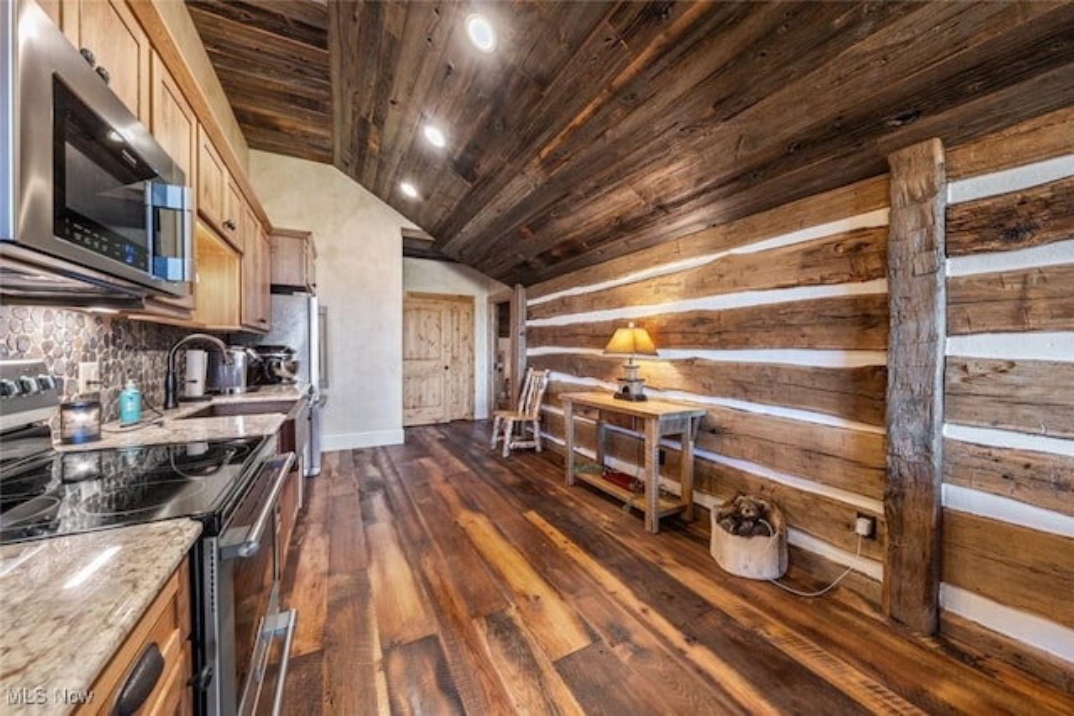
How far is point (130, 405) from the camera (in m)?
1.79
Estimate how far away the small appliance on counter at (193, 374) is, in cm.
257.0
